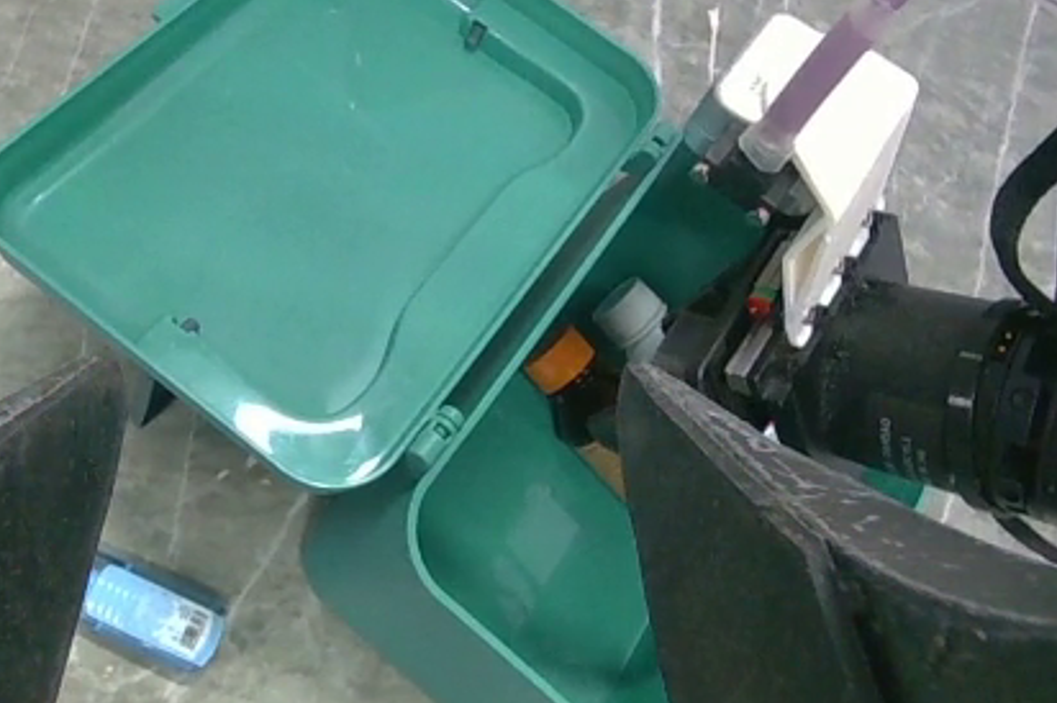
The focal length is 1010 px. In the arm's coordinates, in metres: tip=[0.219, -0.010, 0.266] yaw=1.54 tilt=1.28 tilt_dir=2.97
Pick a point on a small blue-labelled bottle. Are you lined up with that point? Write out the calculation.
Small blue-labelled bottle: at (157, 617)
Where the gripper would land, going straight down: (136, 551)
Offset right in the picture ≈ 0.008 m
Offset up in the picture ≈ -0.024 m
Picture right, in the arm's axes = (cos(yaw), sin(yaw)) = (cos(1.54), sin(1.54)) = (0.031, 1.000)
Picture up, in the arm's axes = (-sin(yaw), cos(yaw)) = (-1.000, 0.031)
Move = offset right × picture right + offset up × picture up = 0.008 × (0.031, 1.000) + (-0.024) × (-1.000, 0.031) = (0.024, 0.007) m
Target = tip + move = (0.219, -0.010) + (0.024, 0.007) = (0.243, -0.003) m
Length of the move = √(0.024² + 0.007²) = 0.025 m
Lined up (within 0.02 m)? 0.025 ≥ 0.02, so no
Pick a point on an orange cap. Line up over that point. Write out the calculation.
Orange cap: at (560, 360)
Where the gripper would land, going straight down: (136, 551)
Offset right in the picture ≈ 0.173 m
Offset up in the picture ≈ 0.088 m
Picture right, in the arm's axes = (cos(yaw), sin(yaw)) = (cos(1.54), sin(1.54)) = (0.031, 1.000)
Picture up, in the arm's axes = (-sin(yaw), cos(yaw)) = (-1.000, 0.031)
Move = offset right × picture right + offset up × picture up = 0.173 × (0.031, 1.000) + 0.088 × (-1.000, 0.031) = (-0.083, 0.176) m
Target = tip + move = (0.219, -0.010) + (-0.083, 0.176) = (0.136, 0.166) m
Length of the move = √((-0.083)² + 0.176²) = 0.195 m
Lined up already (within 0.02 m)? 0.195 ≥ 0.02, so no
